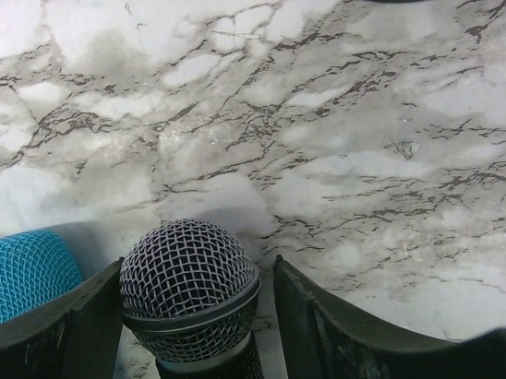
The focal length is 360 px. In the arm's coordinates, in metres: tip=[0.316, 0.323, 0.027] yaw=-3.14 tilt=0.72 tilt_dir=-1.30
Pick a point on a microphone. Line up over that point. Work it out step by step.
Microphone: pixel (189, 278)
Where the gripper would land: (200, 271)
Error right in the image ≈ 0.006 m (measured in the arm's xy plane; from this camera angle, the point appears left of the landing spot)
Error up in the image ≈ 0.009 m
Image right, in the arm's axes = (cos(yaw), sin(yaw)) = (cos(-3.14), sin(-3.14)) = (-1.000, -0.002)
Image up, in the arm's axes = (-sin(yaw), cos(yaw)) = (0.002, -1.000)
Move = error right * image right + error up * image up = 0.006 * (-1.000, -0.002) + 0.009 * (0.002, -1.000) = (-0.006, -0.009) m
Target = tip + move = (0.316, 0.323) + (-0.006, -0.009) = (0.310, 0.314) m
Distance to move = sqrt((-0.006)^2 + (-0.009)^2) = 0.011 m
Lined up already (within 0.02 m)? 0.011 < 0.02, so yes
